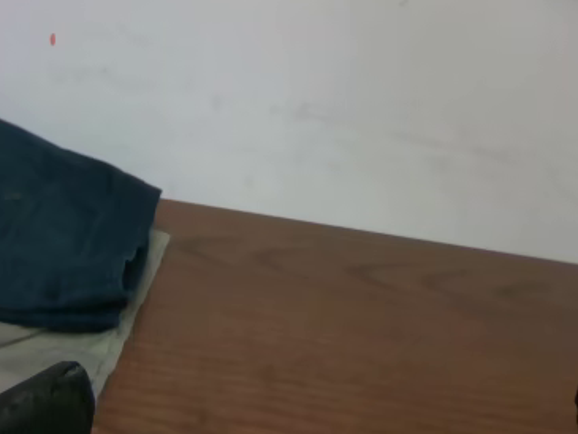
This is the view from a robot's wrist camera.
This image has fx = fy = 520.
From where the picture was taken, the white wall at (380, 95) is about 59 cm away.
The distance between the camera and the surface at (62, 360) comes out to 40 cm.
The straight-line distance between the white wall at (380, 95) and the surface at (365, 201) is 14 cm.
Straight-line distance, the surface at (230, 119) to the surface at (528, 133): 37 cm.
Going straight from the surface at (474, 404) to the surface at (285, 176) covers 34 cm.
